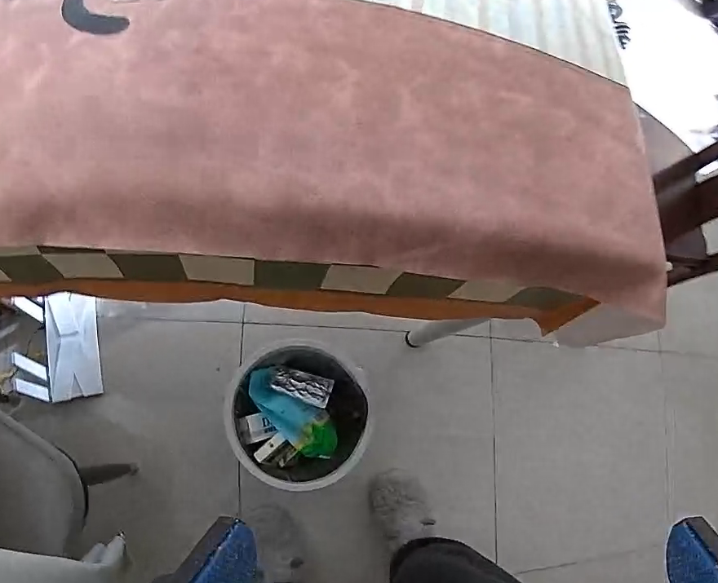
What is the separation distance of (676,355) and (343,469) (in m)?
1.12

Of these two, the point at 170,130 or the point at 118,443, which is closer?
the point at 170,130

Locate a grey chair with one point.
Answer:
(5, 474)

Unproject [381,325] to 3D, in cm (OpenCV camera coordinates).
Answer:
(5.0, 7.6, 112.5)

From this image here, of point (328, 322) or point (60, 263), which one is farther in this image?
point (328, 322)

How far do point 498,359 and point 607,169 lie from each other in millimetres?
758

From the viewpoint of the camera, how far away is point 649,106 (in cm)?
166.3

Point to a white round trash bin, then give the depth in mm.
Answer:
(298,414), 793 mm

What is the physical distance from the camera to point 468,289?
0.54m

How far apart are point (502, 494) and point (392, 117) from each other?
3.087 feet

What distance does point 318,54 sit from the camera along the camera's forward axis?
429mm

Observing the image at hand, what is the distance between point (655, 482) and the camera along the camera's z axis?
3.799 ft

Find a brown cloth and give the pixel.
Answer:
(260, 147)

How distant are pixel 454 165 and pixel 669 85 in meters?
1.99

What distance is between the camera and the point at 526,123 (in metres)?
0.46

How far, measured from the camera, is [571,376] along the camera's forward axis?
3.909ft

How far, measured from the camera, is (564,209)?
1.434 feet

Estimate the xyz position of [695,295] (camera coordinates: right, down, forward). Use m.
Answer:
(1.095, -0.021, 1.392)

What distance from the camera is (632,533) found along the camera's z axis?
3.594ft

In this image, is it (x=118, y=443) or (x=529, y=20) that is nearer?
(x=529, y=20)
